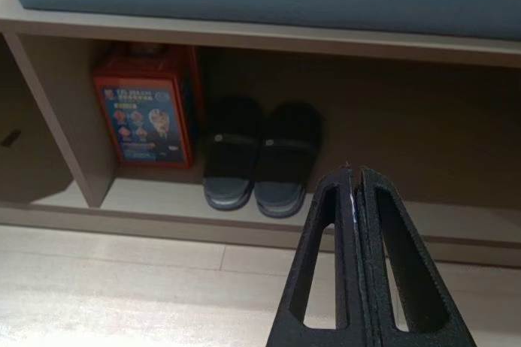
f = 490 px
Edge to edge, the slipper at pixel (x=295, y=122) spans 98 mm.
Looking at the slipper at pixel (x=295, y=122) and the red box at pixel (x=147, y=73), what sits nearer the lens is the red box.
